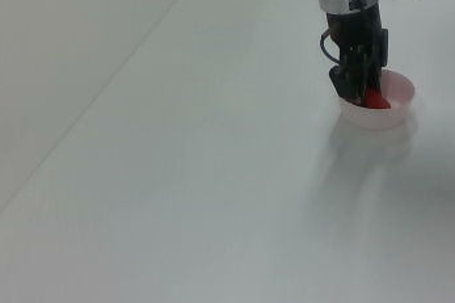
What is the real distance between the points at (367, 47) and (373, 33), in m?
0.048
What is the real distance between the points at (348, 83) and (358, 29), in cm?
7.9
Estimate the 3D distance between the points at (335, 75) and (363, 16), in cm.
9.3
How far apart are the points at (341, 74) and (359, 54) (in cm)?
4.9
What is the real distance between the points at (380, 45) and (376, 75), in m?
0.046
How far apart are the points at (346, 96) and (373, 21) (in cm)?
11.8
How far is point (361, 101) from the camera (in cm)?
120.0
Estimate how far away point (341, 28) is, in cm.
112.9
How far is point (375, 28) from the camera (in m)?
1.133
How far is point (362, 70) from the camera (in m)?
1.167
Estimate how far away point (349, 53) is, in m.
1.147
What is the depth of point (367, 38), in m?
1.132
